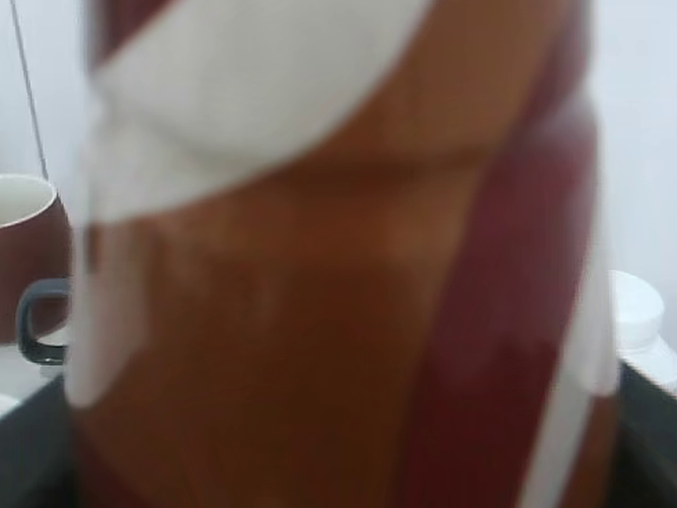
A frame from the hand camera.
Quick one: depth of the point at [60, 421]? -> It's about 3.2 in away.
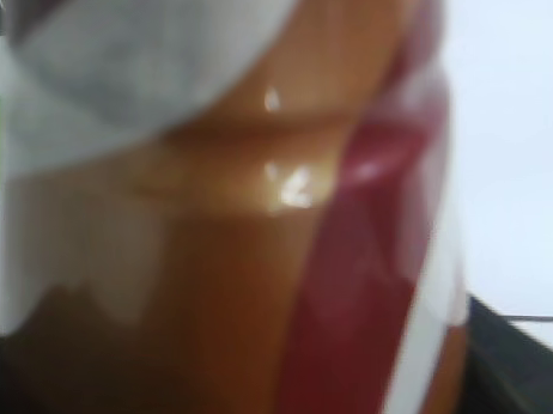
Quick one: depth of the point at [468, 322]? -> It's about 3.6 in away.
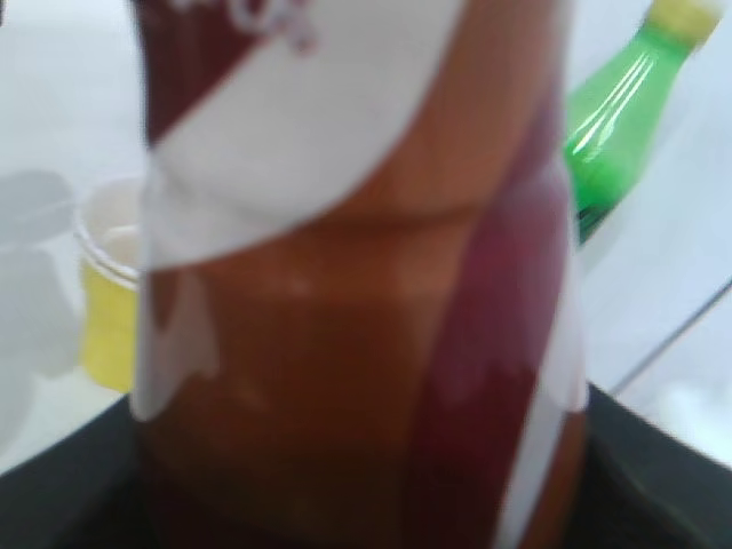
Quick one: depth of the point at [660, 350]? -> It's about 9.8 in away.
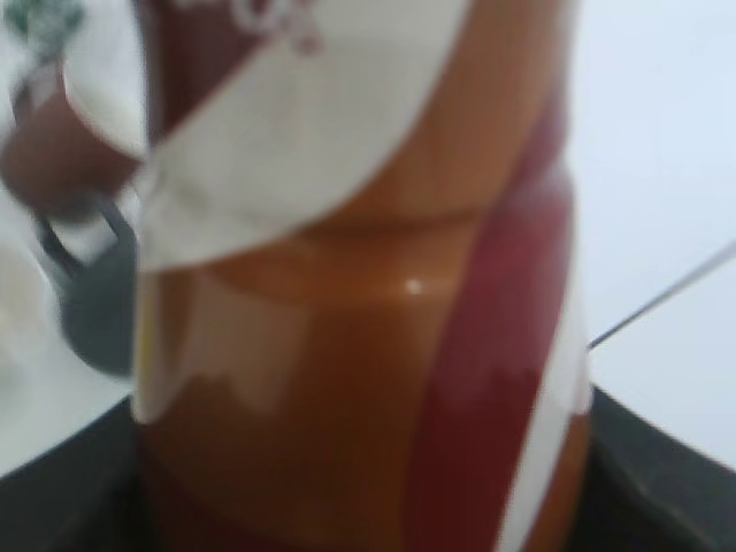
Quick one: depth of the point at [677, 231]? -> It's about 16.5 in away.
